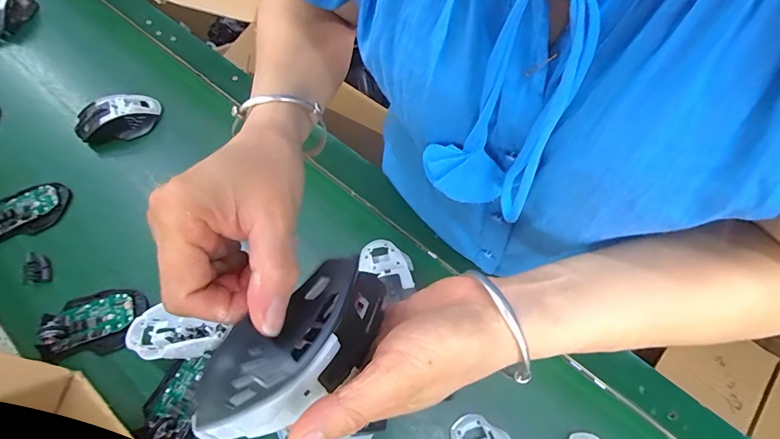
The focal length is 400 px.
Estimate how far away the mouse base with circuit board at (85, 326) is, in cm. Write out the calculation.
Edges: (37, 338), (149, 306)
True size ≈ 13.5 cm
Size in the image = √((149 − 37)² + (338 − 306)²) = 116 px
Depth = focal length × true size ÷ size in the image = 400 × 13.5 ÷ 116 = 46.6 cm
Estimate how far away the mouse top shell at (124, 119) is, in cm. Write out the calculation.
Edges: (77, 123), (162, 112)
True size ≈ 12.7 cm
Size in the image = √((162 − 77)² + (123 − 112)²) = 86 px
Depth = focal length × true size ÷ size in the image = 400 × 12.7 ÷ 86 = 59.1 cm
